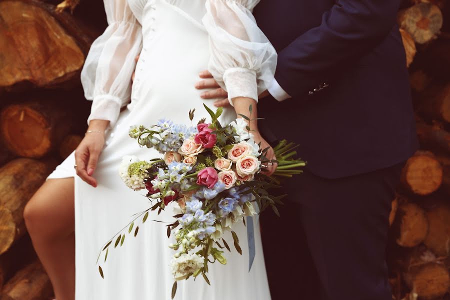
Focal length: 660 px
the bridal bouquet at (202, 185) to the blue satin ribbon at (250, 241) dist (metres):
0.3
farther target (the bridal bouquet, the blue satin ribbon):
blue satin ribbon
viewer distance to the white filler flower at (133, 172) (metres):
1.5
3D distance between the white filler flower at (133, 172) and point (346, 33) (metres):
0.6
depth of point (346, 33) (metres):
1.5
